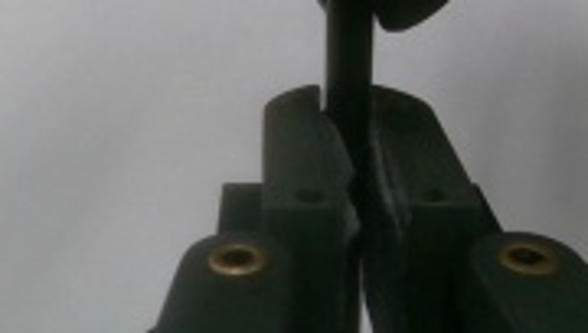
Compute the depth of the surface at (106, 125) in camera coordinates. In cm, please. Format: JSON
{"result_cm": 29.0}
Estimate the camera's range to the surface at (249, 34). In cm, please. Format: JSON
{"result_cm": 35.1}
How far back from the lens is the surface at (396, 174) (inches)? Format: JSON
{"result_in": 3.3}
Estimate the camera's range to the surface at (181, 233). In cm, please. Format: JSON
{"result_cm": 25.4}
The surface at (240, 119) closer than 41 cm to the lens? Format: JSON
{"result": true}
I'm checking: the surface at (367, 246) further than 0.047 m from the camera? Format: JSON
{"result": true}
